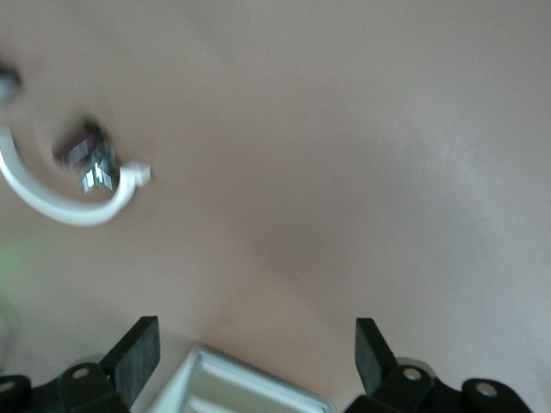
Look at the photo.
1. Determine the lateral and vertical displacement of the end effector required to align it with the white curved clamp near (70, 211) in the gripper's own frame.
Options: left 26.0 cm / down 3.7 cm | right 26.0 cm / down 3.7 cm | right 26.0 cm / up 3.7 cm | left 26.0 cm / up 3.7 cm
left 26.0 cm / up 3.7 cm
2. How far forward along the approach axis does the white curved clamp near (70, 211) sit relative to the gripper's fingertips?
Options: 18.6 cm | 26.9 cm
26.9 cm
